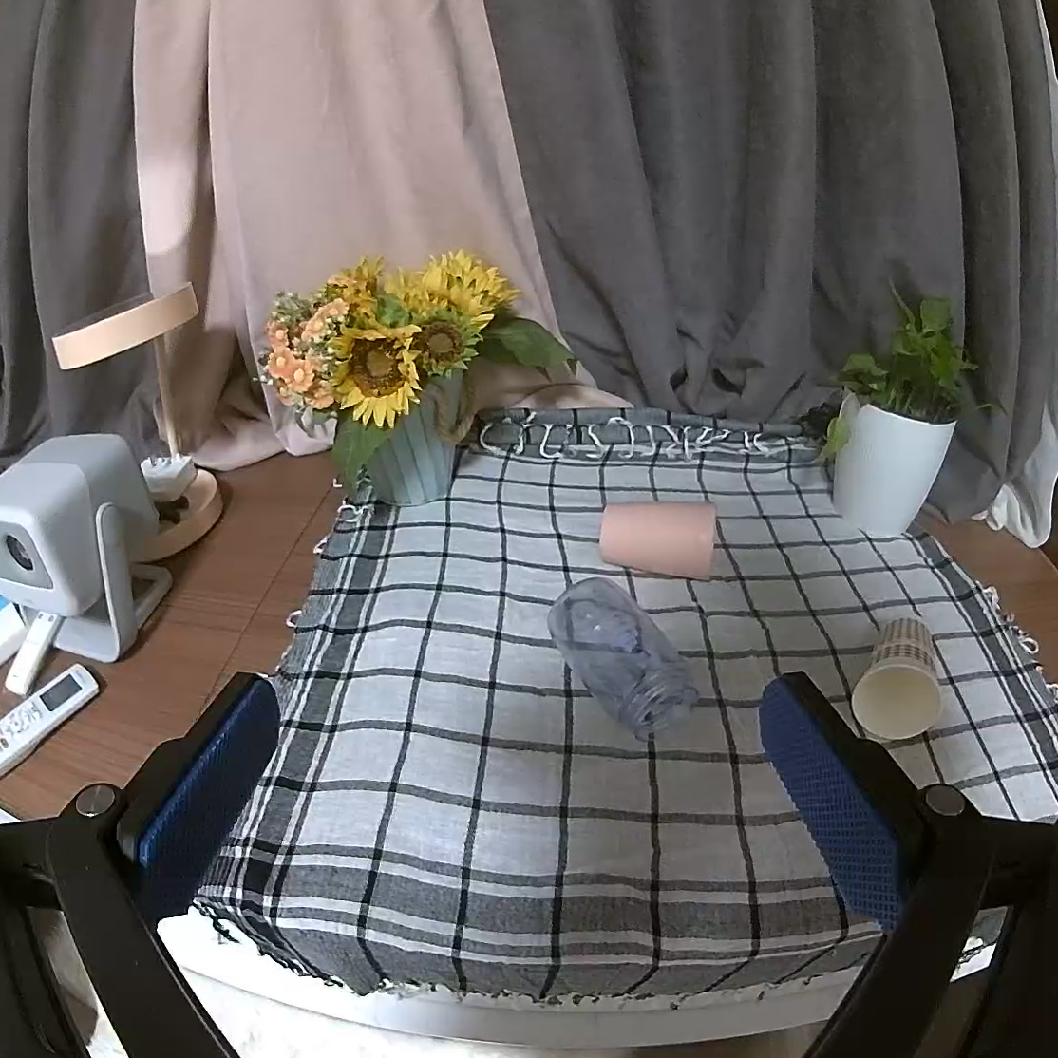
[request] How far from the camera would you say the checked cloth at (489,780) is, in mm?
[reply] Estimated at 372 millimetres.
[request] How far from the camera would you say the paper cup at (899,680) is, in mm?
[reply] Estimated at 352 millimetres.
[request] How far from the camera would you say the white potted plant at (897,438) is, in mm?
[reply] Estimated at 509 millimetres.
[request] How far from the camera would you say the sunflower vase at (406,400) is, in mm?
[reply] Estimated at 506 millimetres.
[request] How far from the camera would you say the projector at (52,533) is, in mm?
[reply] Estimated at 369 millimetres.
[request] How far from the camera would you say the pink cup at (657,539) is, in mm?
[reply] Estimated at 521 millimetres.
